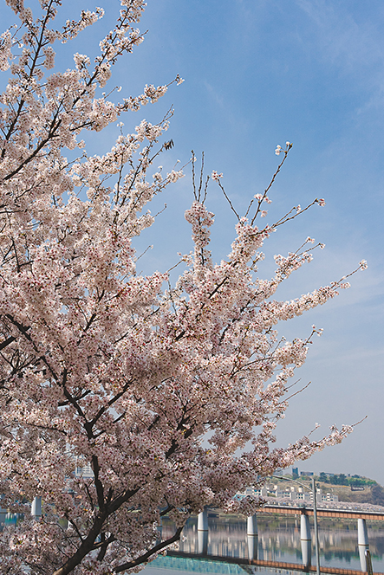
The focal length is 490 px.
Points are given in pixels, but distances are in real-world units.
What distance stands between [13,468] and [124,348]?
1.90 m

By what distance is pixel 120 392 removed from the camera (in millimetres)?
4533

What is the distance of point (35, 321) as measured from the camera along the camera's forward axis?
428cm

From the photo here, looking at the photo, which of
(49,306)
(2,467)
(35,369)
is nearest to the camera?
(49,306)

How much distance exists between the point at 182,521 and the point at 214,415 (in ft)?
4.21

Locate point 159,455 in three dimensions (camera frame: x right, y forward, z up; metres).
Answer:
(-0.30, 4.54, -1.51)

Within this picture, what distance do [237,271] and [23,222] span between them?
328 centimetres

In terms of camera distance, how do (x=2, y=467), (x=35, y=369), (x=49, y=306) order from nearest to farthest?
(x=49, y=306) < (x=2, y=467) < (x=35, y=369)

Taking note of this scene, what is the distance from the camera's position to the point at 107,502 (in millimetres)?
4730

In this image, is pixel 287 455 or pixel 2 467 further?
pixel 287 455

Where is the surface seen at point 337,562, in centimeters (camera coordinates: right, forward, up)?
(1870, 6740, -3541)

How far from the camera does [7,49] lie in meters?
5.73

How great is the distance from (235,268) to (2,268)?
223 centimetres

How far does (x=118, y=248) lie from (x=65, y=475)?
2.30 meters

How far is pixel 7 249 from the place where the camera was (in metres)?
7.31

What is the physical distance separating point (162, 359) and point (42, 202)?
3365 mm

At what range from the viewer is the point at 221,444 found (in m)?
5.75

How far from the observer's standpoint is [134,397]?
4774 millimetres

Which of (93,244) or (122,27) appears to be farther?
(122,27)

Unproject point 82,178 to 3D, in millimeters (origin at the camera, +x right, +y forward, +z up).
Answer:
(-1681, 7354, 1677)

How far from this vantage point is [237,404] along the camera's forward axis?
18.5 ft

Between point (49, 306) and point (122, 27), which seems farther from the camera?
point (122, 27)

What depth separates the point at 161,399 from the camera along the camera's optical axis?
181 inches
